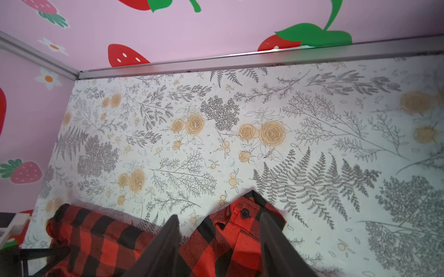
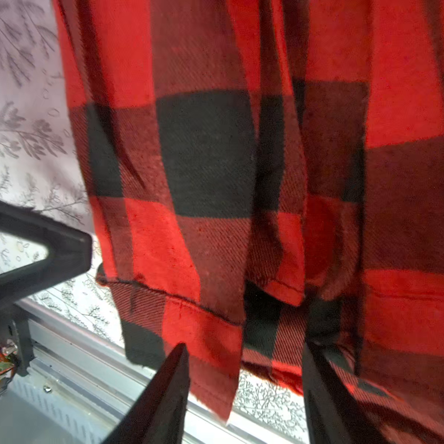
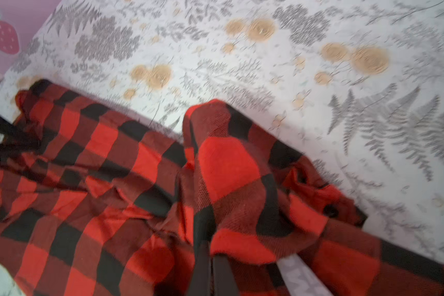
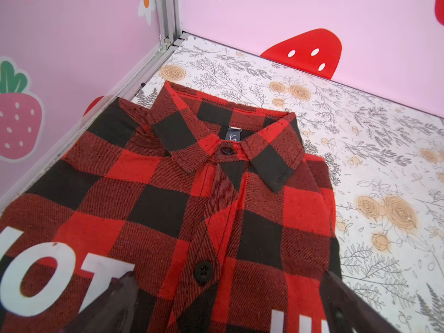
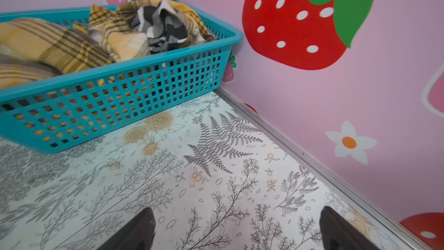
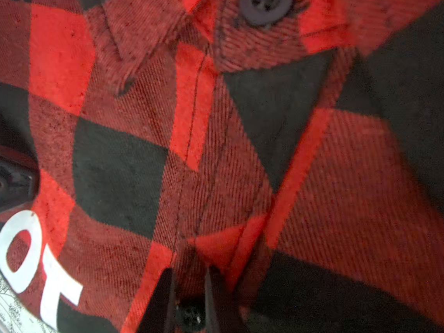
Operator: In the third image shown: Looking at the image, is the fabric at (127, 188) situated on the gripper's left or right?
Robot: left
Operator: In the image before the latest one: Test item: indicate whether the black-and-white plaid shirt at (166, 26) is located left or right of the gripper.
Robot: left
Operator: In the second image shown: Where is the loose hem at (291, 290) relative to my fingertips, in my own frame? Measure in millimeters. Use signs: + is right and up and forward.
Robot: 18, 20, 12
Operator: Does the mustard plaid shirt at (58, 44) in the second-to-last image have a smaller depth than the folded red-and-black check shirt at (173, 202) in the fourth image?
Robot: no
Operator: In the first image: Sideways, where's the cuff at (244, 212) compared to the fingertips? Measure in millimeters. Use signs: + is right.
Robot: 38
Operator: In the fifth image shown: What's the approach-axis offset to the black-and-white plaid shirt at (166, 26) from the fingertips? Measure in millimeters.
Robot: 211
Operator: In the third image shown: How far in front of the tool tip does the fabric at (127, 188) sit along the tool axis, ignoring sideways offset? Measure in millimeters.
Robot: 108
